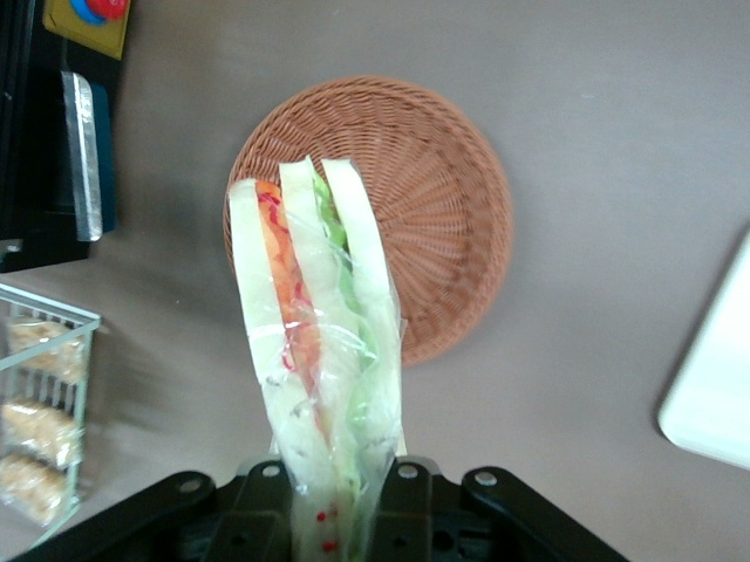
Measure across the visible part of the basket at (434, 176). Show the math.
True span ≈ 27.7 cm
Opposite edges: (294, 96), (493, 300)
Apparent span = √((493 − 294)² + (300 − 96)²) = 285 px
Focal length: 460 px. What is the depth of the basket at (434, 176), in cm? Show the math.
Depth = focal length × true span / apparent span = 460 × 27.7 / 285 = 44.7 cm
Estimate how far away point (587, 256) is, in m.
0.48
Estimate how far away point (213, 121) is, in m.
0.51
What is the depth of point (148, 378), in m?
0.60
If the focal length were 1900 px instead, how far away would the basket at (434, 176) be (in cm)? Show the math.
Depth = focal length × true span / apparent span = 1900 × 27.7 / 285 = 184.7 cm
